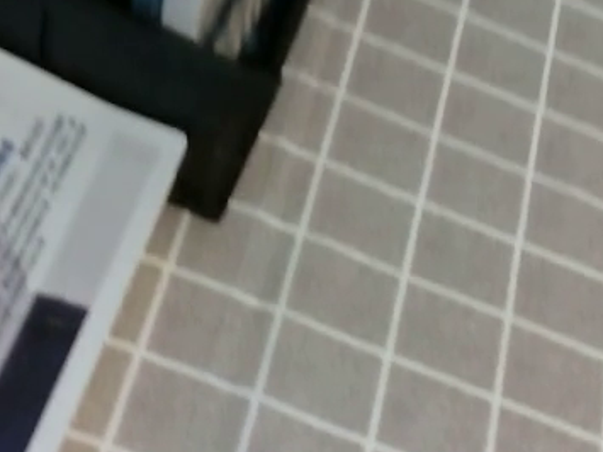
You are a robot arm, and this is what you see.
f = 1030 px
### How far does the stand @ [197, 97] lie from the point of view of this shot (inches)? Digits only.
14.8

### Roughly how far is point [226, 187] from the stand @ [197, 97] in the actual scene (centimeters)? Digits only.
5.4

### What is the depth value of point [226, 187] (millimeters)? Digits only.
420

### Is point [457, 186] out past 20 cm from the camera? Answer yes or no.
Yes.

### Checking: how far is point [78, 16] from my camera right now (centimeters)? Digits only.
35.9

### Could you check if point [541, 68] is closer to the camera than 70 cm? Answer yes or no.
Yes.

